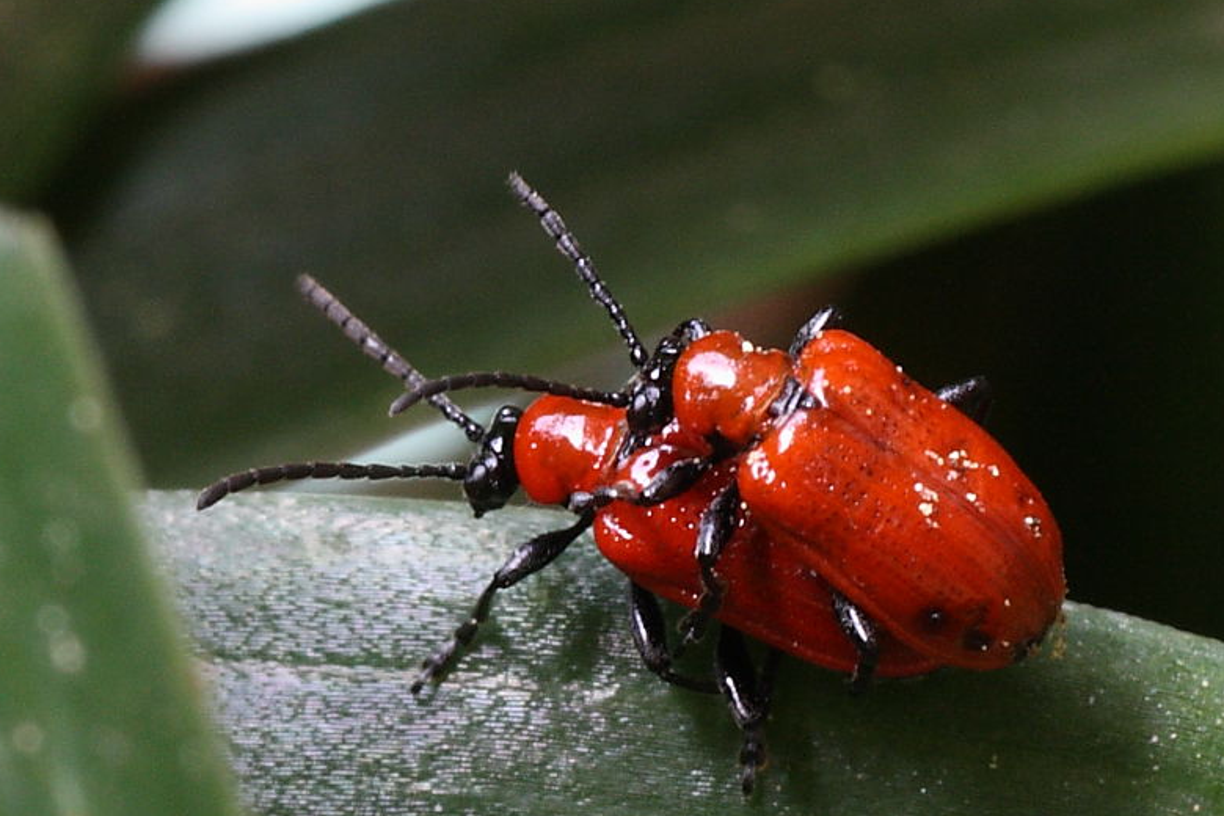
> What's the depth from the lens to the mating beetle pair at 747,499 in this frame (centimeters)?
approx. 3.6 centimeters
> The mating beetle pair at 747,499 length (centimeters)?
approx. 1.3 centimeters
